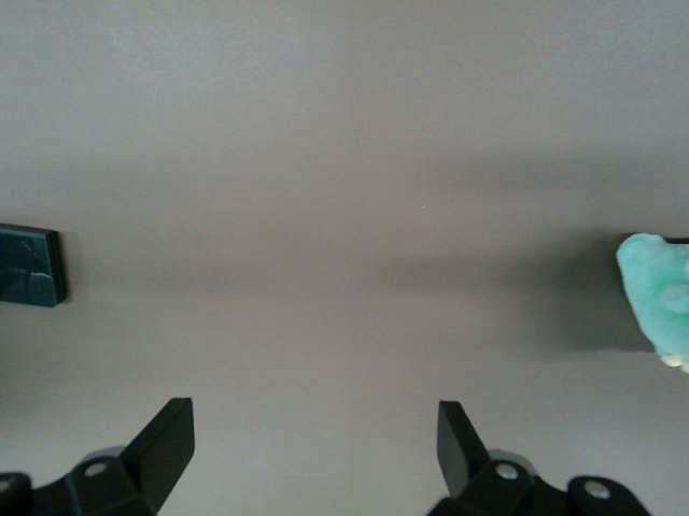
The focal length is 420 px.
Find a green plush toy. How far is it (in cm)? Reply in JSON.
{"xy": [657, 296], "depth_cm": 33.3}
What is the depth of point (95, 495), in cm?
9.7
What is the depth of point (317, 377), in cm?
46.6
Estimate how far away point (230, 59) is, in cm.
35.3
